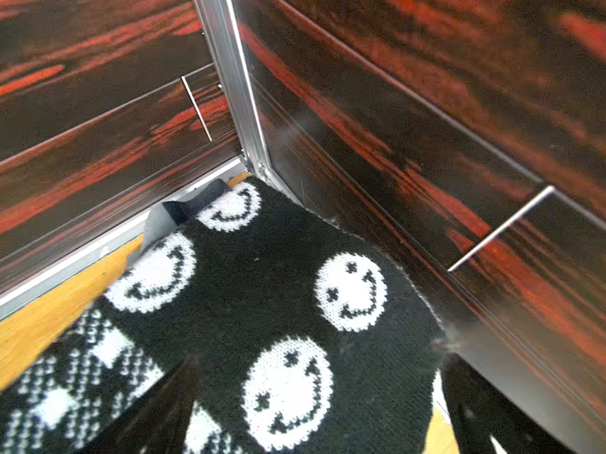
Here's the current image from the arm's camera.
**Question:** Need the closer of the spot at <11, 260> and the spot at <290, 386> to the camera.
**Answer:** spot at <290, 386>

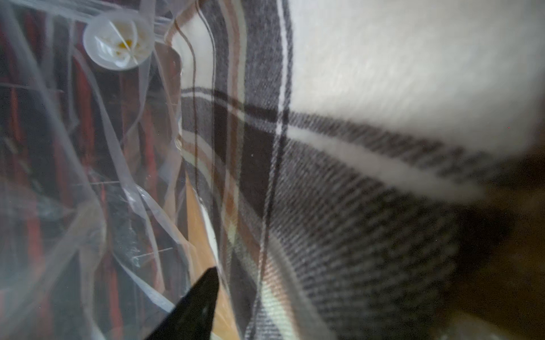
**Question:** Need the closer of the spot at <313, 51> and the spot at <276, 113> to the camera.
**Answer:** spot at <313, 51>

